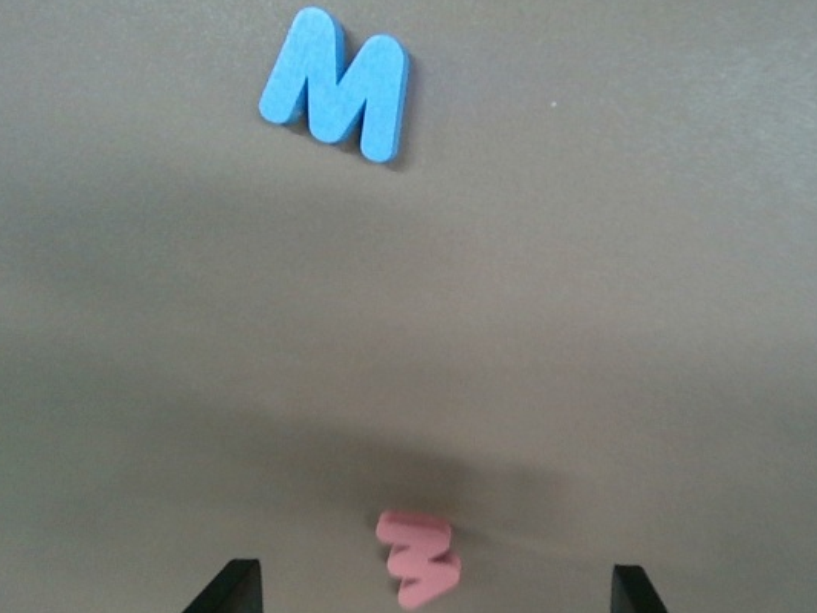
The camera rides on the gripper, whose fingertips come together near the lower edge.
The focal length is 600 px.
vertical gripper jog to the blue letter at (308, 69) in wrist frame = Up: 142 millimetres
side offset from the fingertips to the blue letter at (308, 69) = Left: 34 millimetres
